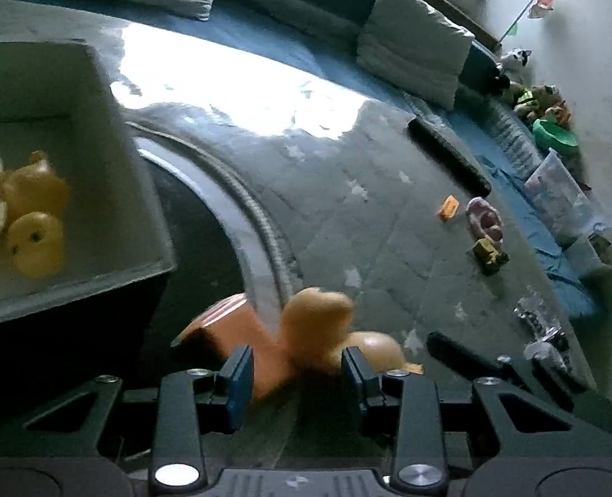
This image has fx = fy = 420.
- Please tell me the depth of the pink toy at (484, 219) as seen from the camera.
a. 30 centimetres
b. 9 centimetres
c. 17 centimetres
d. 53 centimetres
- d.
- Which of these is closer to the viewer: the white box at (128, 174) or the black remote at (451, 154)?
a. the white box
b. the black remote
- a.
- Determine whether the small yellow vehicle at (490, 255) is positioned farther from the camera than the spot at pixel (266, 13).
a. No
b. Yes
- a.
